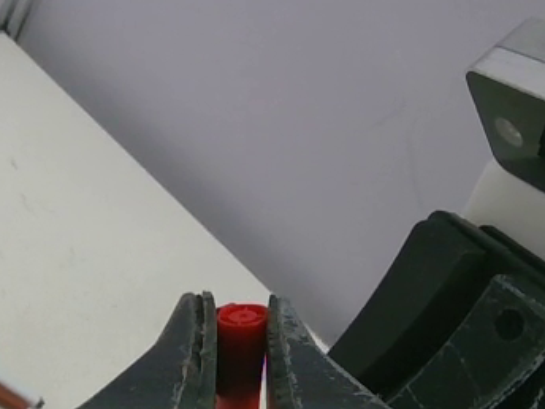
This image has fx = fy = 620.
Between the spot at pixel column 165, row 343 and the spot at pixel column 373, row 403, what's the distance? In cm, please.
~4.1 cm

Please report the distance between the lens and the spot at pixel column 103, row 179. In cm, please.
~73.6 cm

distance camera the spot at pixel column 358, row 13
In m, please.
~0.676 m

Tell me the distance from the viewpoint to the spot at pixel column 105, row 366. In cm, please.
~55.3 cm

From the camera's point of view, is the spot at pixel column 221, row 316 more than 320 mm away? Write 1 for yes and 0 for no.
0

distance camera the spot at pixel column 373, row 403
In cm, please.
~8.4 cm

